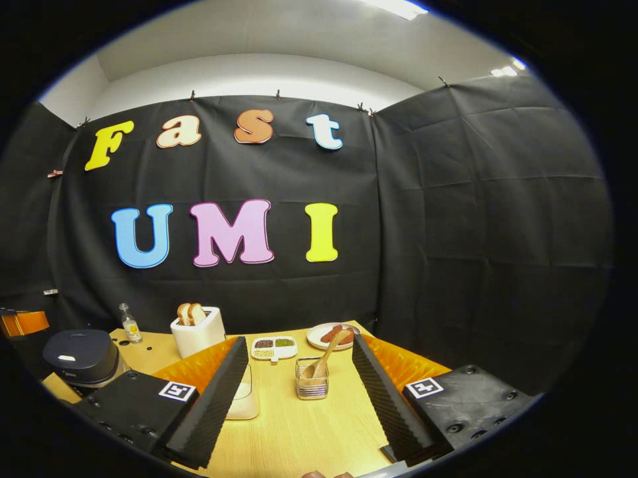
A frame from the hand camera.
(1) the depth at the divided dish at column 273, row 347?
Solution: 62.3 centimetres
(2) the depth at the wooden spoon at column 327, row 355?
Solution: 42.0 centimetres
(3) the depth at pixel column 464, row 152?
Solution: 77.4 centimetres
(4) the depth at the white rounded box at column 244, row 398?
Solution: 29.4 centimetres
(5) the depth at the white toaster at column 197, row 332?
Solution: 48.3 centimetres
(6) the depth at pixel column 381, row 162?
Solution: 124.9 centimetres
